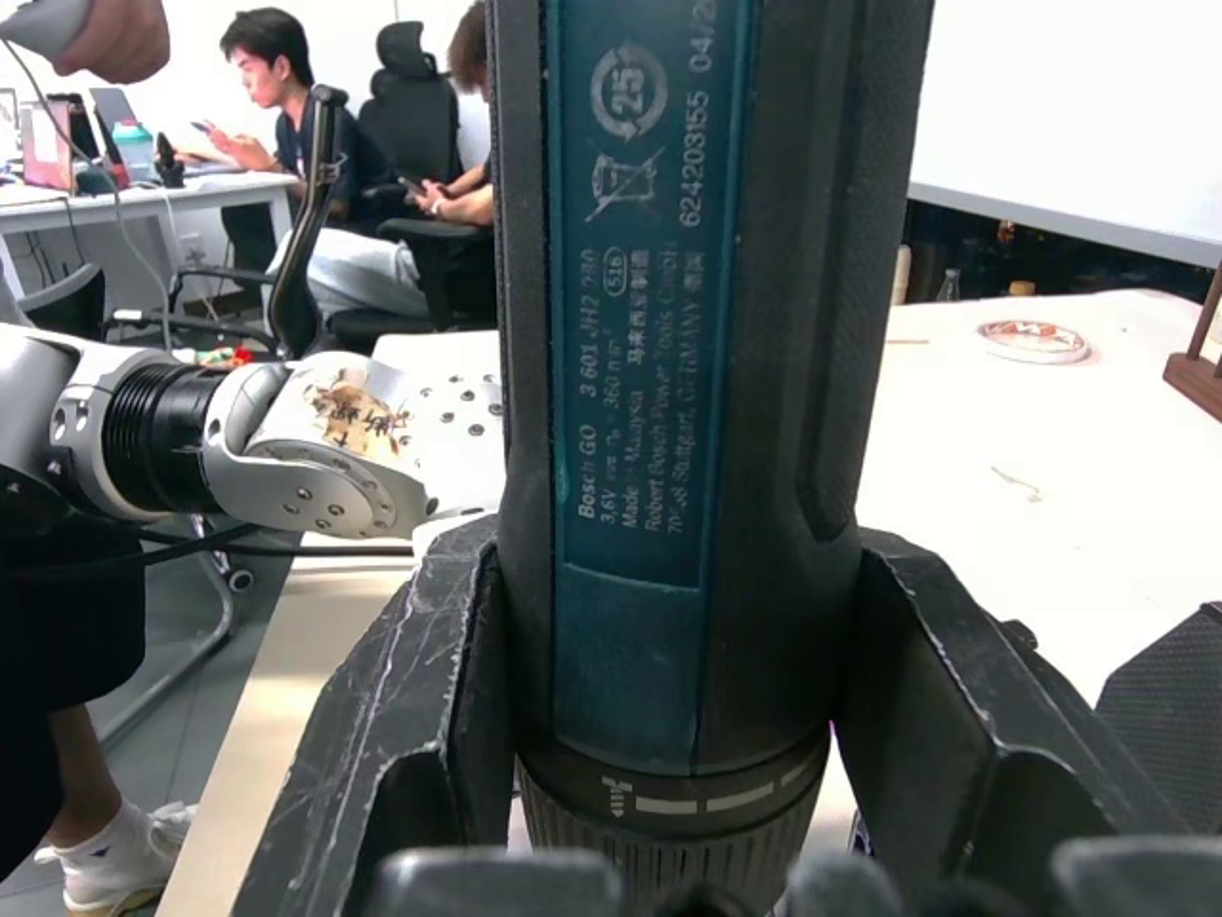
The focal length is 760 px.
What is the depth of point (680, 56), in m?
0.06
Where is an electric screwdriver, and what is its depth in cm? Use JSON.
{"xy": [701, 180], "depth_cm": 5.7}
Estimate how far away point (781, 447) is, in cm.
6.2
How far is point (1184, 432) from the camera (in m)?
0.48
